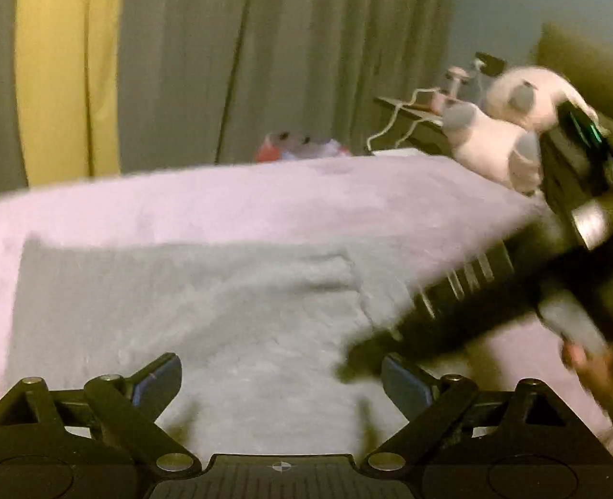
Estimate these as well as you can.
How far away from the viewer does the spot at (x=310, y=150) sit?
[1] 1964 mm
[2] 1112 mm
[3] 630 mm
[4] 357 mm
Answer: 2
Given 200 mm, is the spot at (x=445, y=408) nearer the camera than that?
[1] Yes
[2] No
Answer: 1
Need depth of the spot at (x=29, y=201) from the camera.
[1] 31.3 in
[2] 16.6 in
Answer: 2
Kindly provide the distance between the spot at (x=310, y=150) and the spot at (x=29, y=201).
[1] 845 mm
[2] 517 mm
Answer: 1
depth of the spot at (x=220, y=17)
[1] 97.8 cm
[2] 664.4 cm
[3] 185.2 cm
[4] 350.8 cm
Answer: 1
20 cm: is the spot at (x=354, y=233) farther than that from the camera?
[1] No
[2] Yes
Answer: 2
